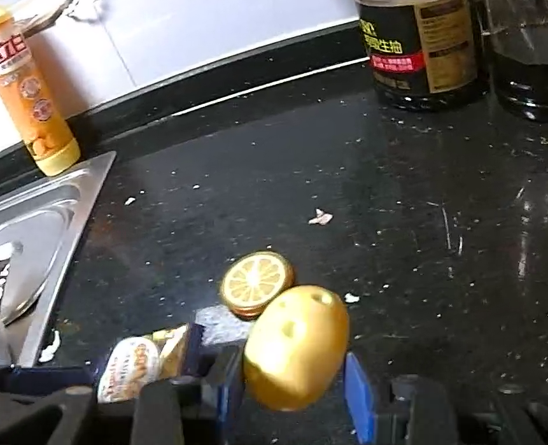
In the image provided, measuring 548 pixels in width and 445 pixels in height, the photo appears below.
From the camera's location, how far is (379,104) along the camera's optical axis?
0.400m

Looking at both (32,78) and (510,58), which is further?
(32,78)

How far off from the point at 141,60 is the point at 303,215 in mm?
292

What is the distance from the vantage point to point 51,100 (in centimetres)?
48.5

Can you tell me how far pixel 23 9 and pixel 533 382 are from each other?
2.196ft

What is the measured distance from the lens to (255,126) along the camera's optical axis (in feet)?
1.441

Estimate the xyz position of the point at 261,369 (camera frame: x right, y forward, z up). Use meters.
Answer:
(-0.004, 0.134, -0.043)

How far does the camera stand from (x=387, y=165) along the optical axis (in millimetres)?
336

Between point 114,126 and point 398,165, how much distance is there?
1.156 ft

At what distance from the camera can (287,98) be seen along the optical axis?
1.507 ft

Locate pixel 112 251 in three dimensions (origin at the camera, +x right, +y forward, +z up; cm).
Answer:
(-13.5, 37.9, -2.3)

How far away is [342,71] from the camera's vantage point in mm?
463

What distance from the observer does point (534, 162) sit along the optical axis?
0.290 metres

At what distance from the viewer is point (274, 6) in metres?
0.449

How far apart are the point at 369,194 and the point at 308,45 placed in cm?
22.0

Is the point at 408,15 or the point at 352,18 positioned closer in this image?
the point at 408,15

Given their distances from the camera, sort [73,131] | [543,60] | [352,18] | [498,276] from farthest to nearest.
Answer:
[73,131], [352,18], [543,60], [498,276]

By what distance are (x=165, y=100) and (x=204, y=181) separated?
0.163m

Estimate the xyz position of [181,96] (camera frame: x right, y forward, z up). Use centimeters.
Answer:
(-10.4, 50.8, 14.1)

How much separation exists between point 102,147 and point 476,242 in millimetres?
433

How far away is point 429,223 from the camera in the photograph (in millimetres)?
284

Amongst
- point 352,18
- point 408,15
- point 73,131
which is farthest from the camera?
point 73,131

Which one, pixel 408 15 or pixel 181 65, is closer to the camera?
pixel 408 15
